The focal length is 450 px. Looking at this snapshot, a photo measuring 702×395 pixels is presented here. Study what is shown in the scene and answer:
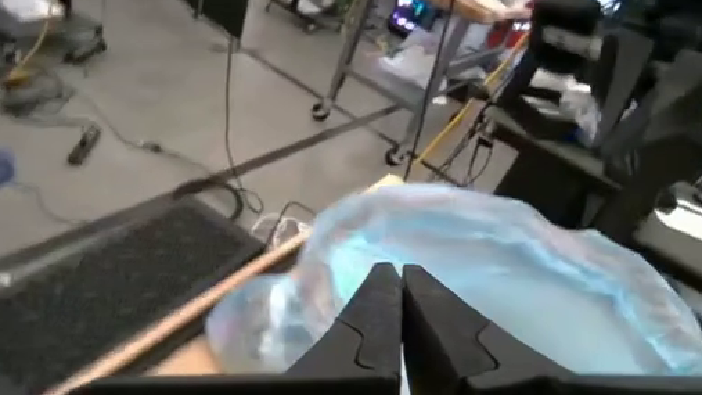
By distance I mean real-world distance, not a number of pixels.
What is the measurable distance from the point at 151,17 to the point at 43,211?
7.319 ft

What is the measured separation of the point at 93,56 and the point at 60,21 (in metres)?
0.230

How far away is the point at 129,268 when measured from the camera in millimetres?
892

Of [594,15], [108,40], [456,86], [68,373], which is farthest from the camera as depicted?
[456,86]

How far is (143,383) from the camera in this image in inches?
1.36

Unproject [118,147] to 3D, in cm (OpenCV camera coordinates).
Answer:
(-108.3, -23.1, 211.1)

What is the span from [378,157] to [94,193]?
157.9 centimetres

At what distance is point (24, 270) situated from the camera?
146.5 cm

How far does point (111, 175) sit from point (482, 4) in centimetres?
195.7

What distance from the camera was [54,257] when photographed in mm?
1533

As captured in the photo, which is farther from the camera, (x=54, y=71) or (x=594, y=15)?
(x=54, y=71)

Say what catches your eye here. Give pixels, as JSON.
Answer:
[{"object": "billowing bag", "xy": [496, 259]}]

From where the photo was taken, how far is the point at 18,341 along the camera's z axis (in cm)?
70.9

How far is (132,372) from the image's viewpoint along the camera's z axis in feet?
1.561

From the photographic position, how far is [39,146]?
1.943 m

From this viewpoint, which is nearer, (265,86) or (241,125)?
(241,125)

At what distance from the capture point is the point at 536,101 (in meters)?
1.057

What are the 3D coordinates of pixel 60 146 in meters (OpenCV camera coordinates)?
(-1.275, -0.224, 1.987)
